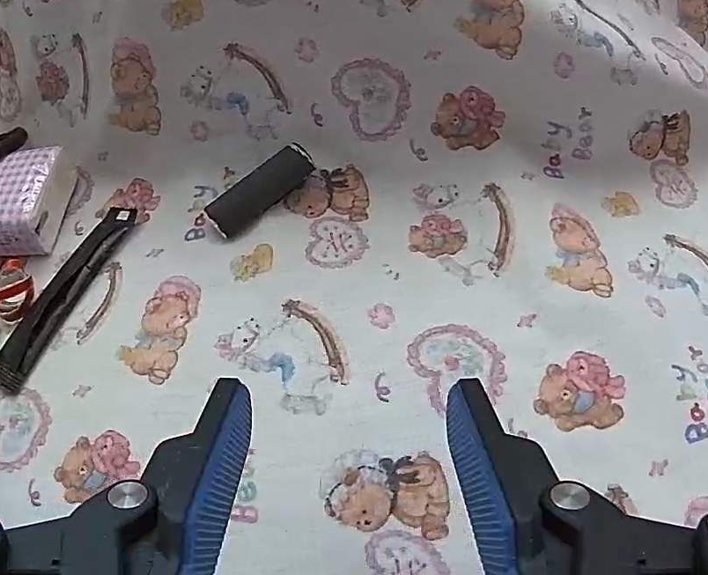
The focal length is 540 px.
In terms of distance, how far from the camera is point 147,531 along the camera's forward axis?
7.3 centimetres

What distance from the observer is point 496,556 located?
7.7 centimetres

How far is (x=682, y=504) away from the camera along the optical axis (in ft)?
0.467

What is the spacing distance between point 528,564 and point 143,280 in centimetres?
19.3

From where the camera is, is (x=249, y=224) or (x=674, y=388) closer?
(x=674, y=388)

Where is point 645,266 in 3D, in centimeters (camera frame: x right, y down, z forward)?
(12.0, -0.7, 20.1)

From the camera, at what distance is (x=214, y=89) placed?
0.744ft

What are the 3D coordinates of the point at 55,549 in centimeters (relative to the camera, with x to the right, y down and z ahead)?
(-4.6, 4.1, 6.7)

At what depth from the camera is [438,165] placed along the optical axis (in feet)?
0.768

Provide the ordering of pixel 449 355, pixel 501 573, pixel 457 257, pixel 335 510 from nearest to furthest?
pixel 501 573, pixel 335 510, pixel 449 355, pixel 457 257

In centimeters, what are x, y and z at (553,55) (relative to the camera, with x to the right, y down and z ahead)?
(8.2, -9.4, 19.5)

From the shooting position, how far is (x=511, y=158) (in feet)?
0.749

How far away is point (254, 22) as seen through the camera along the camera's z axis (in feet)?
0.686

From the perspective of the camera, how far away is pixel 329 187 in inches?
9.35

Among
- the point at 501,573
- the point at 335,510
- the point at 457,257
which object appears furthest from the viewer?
the point at 457,257

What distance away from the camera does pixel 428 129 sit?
23.2 cm

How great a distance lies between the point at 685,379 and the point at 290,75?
0.202 metres

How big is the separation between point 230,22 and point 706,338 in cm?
23.6

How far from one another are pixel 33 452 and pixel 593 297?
21.8 centimetres

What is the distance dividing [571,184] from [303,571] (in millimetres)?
192

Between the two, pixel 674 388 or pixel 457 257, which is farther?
pixel 457 257

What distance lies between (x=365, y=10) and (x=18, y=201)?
0.589ft

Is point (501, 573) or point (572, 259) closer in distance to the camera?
point (501, 573)
